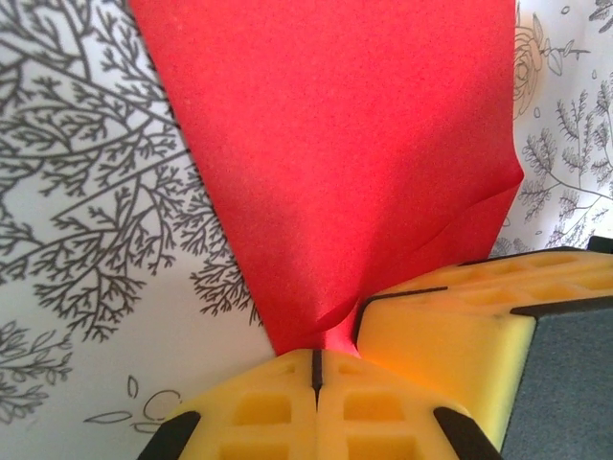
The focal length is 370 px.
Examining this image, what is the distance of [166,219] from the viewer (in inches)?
2.53

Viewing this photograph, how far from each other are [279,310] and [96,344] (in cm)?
3.6

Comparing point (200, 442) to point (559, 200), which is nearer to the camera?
point (200, 442)

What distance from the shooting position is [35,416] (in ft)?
0.20

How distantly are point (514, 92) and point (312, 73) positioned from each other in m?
0.07

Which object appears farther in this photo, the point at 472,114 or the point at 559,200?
the point at 559,200

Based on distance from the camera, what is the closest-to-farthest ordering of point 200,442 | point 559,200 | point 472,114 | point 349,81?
point 200,442, point 349,81, point 472,114, point 559,200

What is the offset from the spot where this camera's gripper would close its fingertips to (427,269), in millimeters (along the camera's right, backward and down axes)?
(33, -17, -23)

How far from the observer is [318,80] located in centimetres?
7.2

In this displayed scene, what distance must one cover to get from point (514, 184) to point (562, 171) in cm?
3.8

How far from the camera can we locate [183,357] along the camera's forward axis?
7.4 centimetres

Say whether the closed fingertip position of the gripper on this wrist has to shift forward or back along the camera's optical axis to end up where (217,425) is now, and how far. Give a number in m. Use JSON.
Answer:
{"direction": "back", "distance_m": 0.034}

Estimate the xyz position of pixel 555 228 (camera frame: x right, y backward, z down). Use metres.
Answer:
(0.104, -0.156, -0.001)

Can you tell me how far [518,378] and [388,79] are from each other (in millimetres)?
66

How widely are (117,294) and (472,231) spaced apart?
10.1 centimetres

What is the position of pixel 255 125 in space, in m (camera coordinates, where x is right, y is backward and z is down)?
(-0.010, -0.068, -0.019)

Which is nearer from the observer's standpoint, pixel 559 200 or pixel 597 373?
pixel 597 373

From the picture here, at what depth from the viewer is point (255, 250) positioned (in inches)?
3.00

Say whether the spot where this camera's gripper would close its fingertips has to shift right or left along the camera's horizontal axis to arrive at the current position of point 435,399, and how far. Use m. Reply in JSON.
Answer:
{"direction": "right", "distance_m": 0.021}

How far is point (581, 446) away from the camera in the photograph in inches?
2.75

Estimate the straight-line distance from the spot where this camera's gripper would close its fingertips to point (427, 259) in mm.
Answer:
45

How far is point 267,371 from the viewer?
0.256 ft

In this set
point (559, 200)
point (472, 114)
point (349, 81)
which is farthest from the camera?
point (559, 200)

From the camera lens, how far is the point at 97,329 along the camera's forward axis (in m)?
0.06

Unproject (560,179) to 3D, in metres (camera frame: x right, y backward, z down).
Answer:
(0.099, -0.145, -0.020)

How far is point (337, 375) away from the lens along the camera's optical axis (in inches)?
3.01
